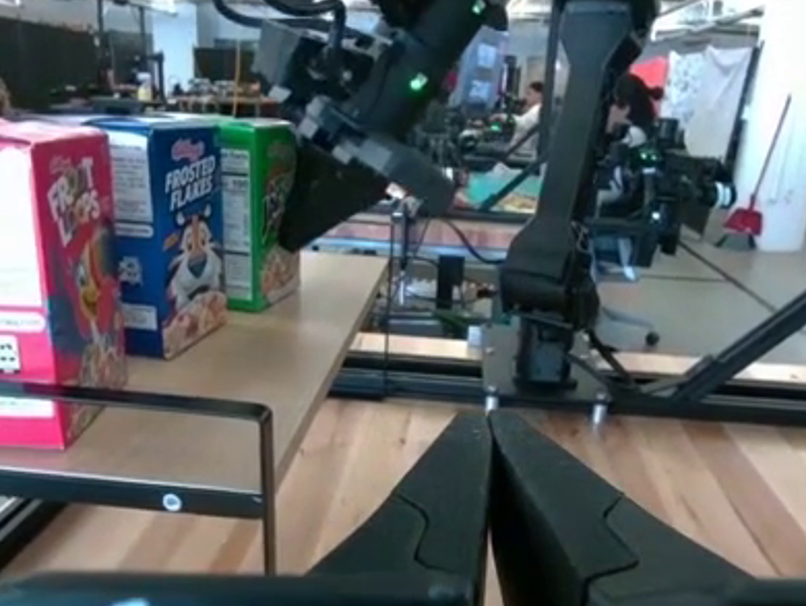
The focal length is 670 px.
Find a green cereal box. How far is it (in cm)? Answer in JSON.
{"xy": [255, 141], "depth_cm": 39.4}
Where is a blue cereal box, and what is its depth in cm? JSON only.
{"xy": [164, 147], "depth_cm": 33.7}
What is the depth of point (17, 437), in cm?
26.4
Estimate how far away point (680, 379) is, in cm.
68.7
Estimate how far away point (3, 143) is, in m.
0.233
